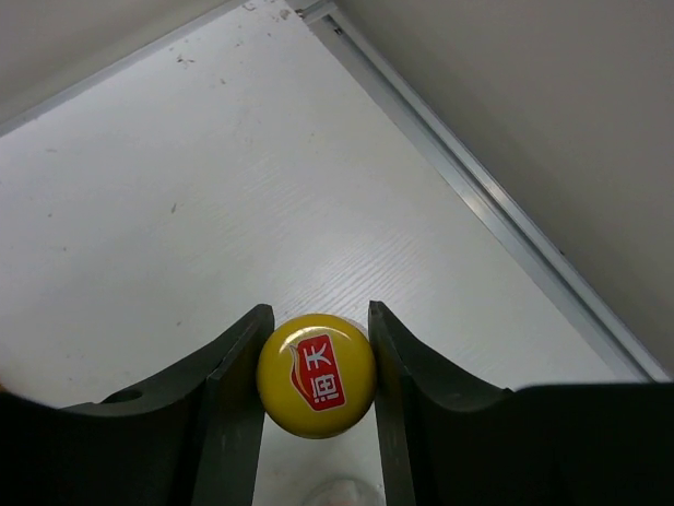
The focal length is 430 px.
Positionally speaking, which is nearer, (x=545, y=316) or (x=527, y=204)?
(x=545, y=316)

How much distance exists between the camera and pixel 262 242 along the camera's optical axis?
0.328 m

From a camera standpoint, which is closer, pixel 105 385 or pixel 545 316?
pixel 105 385

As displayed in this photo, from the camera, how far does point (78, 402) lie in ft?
0.949

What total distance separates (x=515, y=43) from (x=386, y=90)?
0.117m

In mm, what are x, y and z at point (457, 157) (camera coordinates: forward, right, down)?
(363, 101, -80)

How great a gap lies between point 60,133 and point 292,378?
0.355 meters

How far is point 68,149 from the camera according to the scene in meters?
0.348

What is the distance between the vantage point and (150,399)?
0.070 m

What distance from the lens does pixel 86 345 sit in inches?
11.83

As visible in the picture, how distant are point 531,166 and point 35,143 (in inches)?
15.96

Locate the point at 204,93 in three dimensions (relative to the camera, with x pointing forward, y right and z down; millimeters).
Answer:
(368, -113, -137)

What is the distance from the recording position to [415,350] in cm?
9.9

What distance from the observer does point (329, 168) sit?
13.72 inches

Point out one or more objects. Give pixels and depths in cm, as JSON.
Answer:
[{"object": "yellow-capped bottle", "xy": [316, 375], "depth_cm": 10.5}]

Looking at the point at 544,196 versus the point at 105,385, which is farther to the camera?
the point at 544,196

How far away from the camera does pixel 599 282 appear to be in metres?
0.344

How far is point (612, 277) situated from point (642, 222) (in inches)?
2.49
